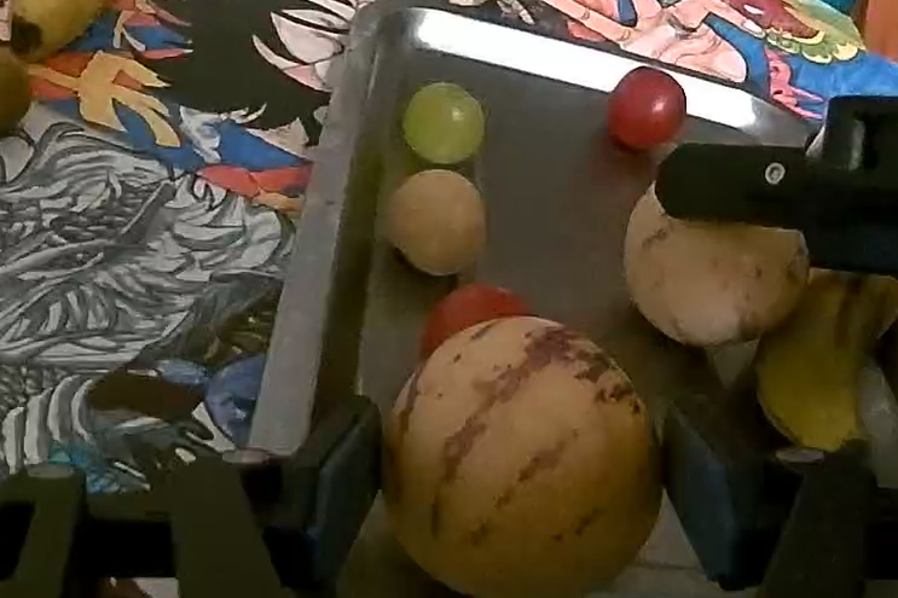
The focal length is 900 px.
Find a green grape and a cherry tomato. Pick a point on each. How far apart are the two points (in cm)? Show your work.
Green grape: at (444, 122), depth ≈ 28.1 cm
Cherry tomato: at (647, 108), depth ≈ 33.0 cm
Gap across the image ≈ 7.2 cm
Depth gap = 33.0 - 28.1 = 4.9 cm
Distance = sqrt(gap across the image^2 + depth gap^2) = sqrt(7.2^2 + 4.9^2) = 8.7 cm
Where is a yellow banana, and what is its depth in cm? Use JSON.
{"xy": [816, 379], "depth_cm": 22.2}
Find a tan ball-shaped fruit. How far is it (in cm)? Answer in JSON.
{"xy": [438, 219], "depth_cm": 23.4}
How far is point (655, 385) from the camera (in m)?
0.236
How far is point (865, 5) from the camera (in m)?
0.856
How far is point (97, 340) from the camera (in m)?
0.179
